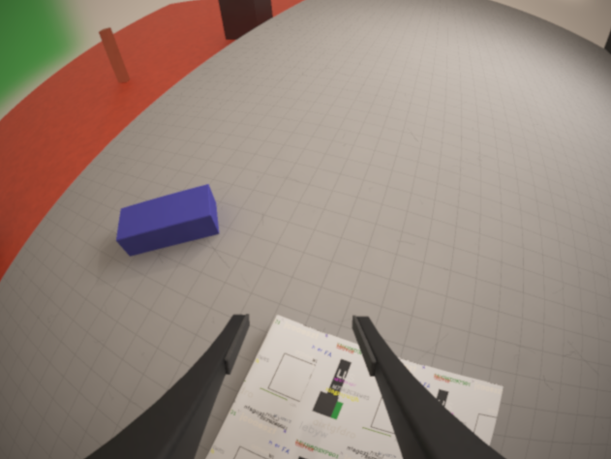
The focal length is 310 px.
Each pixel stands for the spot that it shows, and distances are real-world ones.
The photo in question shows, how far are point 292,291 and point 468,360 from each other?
0.12 meters

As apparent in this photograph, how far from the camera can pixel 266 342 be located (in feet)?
0.52

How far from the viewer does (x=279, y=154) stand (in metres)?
0.27

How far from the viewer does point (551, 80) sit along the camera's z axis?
1.252 ft

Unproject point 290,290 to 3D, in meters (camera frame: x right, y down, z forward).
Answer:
(-0.009, 0.038, 0.192)

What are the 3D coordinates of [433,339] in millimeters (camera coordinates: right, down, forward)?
(77, 66, 167)

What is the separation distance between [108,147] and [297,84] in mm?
235

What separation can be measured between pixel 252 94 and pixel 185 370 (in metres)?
0.30

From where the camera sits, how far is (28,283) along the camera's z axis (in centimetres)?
19.9

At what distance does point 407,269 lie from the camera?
0.20 metres

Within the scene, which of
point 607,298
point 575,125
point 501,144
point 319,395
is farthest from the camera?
point 575,125

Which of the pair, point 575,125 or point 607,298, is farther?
point 575,125

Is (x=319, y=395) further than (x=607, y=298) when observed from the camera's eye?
No

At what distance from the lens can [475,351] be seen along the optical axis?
0.525ft

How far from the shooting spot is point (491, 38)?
1.589 feet

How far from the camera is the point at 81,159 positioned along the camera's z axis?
1.53 metres

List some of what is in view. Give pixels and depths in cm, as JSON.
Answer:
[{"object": "block", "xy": [168, 221], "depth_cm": 20.0}]

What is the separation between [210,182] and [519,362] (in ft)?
0.88
